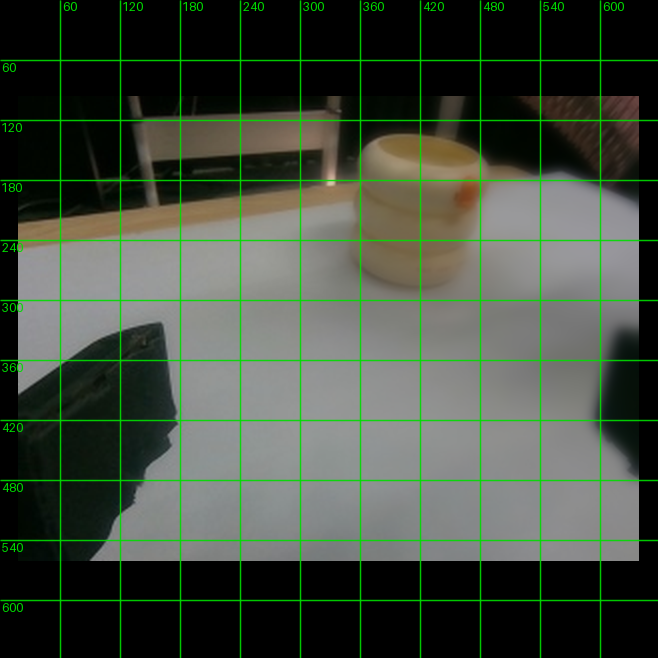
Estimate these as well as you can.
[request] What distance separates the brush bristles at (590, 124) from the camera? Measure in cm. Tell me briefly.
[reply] Depth: 19.8 cm.
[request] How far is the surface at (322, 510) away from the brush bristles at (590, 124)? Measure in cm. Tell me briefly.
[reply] Straight line: 22.1 cm.
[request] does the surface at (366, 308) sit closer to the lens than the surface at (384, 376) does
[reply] no
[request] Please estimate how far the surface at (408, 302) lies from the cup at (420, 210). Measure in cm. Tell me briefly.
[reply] Around 7.1 cm, point to point.
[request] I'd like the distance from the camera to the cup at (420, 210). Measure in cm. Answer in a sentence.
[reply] I'd say 31.4 cm.
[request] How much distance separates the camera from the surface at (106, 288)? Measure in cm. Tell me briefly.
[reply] 32.9 cm or so.
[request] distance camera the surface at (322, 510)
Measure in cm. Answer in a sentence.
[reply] Its depth is about 20.4 cm.
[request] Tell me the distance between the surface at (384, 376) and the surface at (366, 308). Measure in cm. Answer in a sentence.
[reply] My estimate is 7.2 cm.
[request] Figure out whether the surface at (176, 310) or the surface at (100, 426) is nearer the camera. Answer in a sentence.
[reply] I'd say the surface at (100, 426).
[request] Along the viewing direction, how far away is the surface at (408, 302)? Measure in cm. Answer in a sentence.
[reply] I'd estimate 34.3 cm.
